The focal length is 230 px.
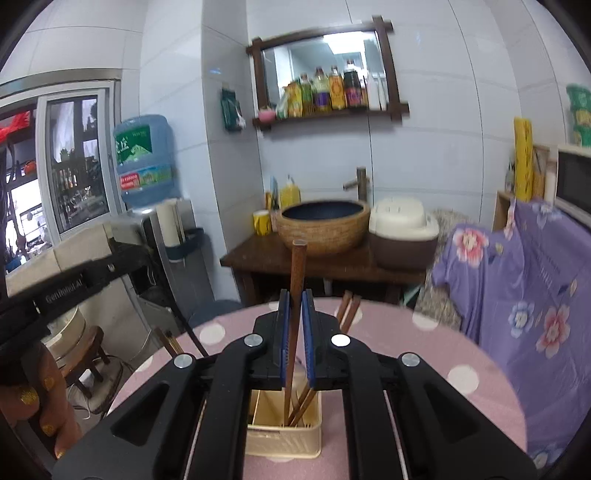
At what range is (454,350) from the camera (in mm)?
342

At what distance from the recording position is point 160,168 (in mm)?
794

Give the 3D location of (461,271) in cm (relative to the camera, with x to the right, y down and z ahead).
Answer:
(51.5, 10.0, 55.7)

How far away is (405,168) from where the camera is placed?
957 mm

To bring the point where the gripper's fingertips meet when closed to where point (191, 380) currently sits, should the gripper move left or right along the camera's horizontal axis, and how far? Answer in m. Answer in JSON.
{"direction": "left", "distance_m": 0.036}

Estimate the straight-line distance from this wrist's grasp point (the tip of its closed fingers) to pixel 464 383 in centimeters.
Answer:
40.8

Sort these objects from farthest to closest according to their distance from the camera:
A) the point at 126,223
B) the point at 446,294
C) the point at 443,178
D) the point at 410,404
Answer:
the point at 443,178 → the point at 126,223 → the point at 446,294 → the point at 410,404

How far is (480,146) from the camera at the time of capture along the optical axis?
2.485 feet

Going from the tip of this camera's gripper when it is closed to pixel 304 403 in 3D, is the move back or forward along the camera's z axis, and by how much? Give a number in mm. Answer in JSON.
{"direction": "forward", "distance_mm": 69}

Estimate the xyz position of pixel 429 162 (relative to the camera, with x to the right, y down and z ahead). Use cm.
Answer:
(64.3, -36.4, 90.0)

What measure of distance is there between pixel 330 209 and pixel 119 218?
990 mm

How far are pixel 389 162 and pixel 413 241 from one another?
21.56 inches

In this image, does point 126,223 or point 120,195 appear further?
point 120,195

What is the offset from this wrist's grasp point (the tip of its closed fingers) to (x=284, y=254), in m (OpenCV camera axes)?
(-0.042, 0.028, 0.772)

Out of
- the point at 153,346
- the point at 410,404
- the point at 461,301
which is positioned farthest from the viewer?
the point at 153,346

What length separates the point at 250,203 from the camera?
3.717 feet

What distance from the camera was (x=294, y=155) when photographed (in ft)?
3.689

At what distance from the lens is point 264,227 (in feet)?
3.741

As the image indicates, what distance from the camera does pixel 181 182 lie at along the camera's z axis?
93.5 cm

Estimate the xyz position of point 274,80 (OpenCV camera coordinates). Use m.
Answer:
(-0.109, -0.852, 1.005)

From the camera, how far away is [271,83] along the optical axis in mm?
1018

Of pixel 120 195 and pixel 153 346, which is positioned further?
pixel 153 346

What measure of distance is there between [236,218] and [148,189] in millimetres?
434

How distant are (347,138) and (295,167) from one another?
1.021 ft

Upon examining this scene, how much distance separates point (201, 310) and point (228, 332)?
1.914 feet

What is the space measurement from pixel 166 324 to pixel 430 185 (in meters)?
1.447

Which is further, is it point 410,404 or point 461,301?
point 461,301
